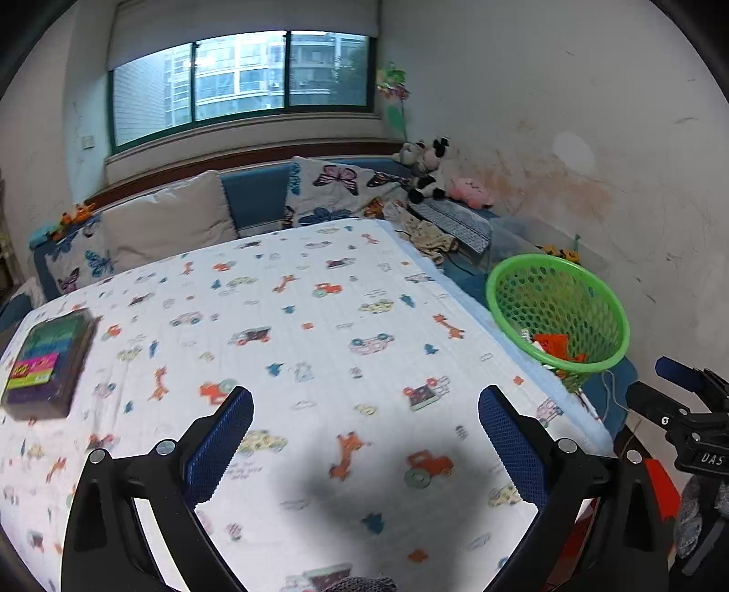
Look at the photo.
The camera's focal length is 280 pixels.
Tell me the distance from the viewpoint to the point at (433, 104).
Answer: 1.265 m
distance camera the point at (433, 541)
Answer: 0.157 m
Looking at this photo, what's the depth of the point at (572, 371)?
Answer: 0.278 m
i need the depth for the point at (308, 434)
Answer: 0.235 m
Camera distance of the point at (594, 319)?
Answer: 0.399 m
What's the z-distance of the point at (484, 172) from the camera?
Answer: 1.161 m
